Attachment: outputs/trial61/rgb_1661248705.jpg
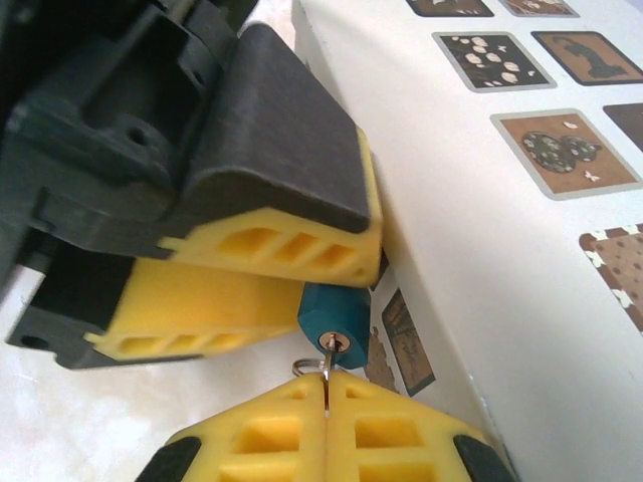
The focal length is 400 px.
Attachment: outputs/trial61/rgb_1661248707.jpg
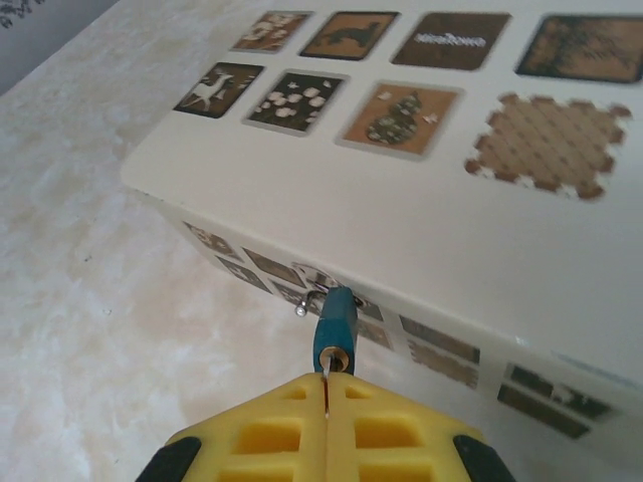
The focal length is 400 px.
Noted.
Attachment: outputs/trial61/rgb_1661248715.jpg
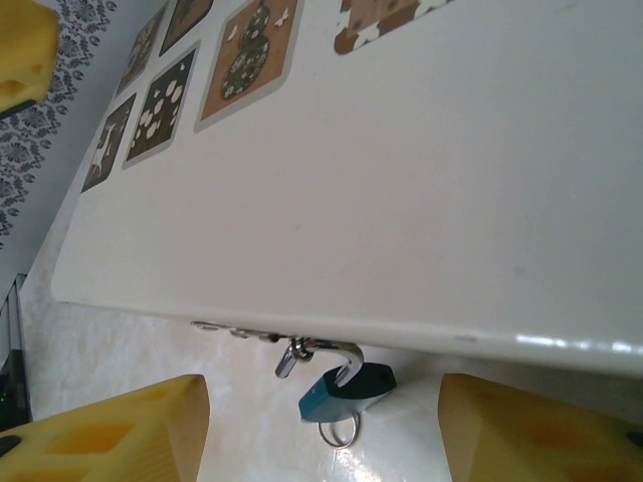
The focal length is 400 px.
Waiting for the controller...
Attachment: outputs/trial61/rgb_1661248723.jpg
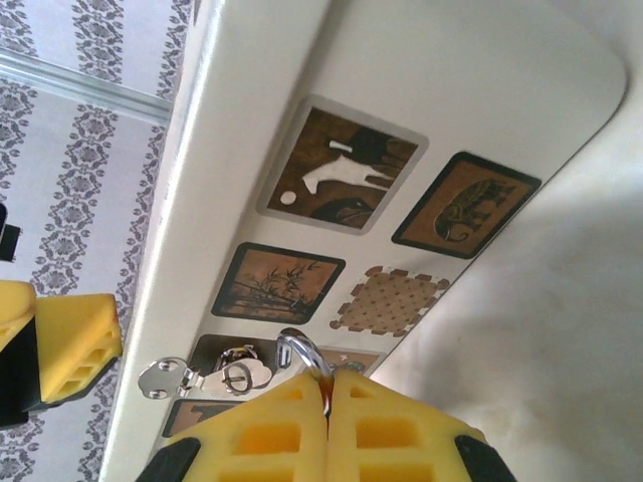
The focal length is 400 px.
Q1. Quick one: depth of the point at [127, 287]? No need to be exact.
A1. approx. 0.73 m

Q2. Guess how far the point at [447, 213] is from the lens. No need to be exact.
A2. approx. 0.10 m

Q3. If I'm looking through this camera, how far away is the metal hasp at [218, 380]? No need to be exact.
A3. approx. 0.12 m

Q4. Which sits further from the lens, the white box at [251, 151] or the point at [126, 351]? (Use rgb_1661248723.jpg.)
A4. the point at [126, 351]

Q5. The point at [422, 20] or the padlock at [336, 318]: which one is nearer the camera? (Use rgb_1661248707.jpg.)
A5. the padlock at [336, 318]

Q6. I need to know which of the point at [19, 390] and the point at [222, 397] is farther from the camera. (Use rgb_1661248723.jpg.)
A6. the point at [19, 390]

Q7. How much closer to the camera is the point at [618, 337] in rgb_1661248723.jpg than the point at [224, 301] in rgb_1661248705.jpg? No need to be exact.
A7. 0.03 m

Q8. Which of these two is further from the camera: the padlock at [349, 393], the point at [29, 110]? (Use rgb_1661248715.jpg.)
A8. the point at [29, 110]

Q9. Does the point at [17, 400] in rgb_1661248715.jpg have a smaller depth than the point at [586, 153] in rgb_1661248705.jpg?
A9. no

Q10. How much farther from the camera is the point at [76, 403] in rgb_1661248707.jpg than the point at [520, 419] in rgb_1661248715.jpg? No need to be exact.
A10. 0.15 m

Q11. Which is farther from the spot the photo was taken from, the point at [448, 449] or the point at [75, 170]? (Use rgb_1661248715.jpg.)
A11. the point at [75, 170]

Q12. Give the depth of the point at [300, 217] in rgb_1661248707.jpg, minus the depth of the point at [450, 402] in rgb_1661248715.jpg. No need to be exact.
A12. 0.05 m

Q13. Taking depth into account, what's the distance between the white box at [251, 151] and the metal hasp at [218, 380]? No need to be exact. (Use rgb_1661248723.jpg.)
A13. approx. 0.08 m

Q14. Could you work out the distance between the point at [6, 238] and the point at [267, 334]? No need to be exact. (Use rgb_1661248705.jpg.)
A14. approx. 0.07 m

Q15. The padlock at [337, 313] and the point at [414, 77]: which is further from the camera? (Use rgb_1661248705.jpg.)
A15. the point at [414, 77]

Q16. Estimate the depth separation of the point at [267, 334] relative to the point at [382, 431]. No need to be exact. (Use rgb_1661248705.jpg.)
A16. approx. 0.05 m

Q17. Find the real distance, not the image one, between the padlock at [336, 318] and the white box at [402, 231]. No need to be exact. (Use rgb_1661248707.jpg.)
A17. approx. 0.04 m

